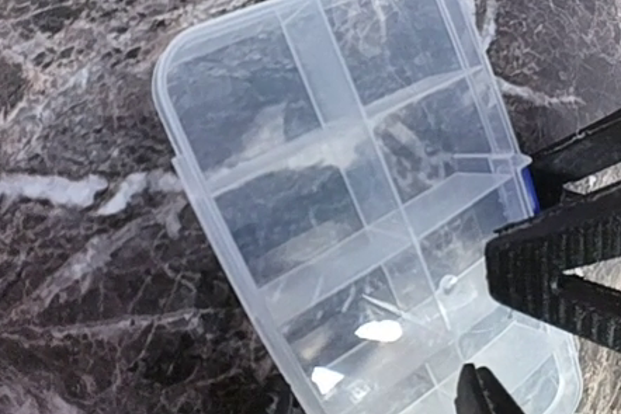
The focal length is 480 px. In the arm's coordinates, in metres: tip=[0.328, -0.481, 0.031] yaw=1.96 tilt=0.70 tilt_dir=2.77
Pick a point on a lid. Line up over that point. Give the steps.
Lid: pixel (349, 162)
Going straight down, the gripper lands at: (352, 370)
Gap right in the picture ≈ 0.001 m
Gap up in the picture ≈ 0.049 m
Picture right, in the arm's axes = (cos(yaw), sin(yaw)) = (cos(1.96), sin(1.96)) = (-0.379, 0.925)
Picture up, in the arm's axes = (-sin(yaw), cos(yaw)) = (-0.925, -0.379)
Move = gap right × picture right + gap up × picture up = 0.001 × (-0.379, 0.925) + 0.049 × (-0.925, -0.379) = (-0.046, -0.018) m
Goal = tip + move = (0.328, -0.481) + (-0.046, -0.018) = (0.282, -0.499) m
Distance to move = √((-0.046)² + (-0.018)²) = 0.049 m
Already lined up (within 0.02 m)? 0.049 ≥ 0.02, so no
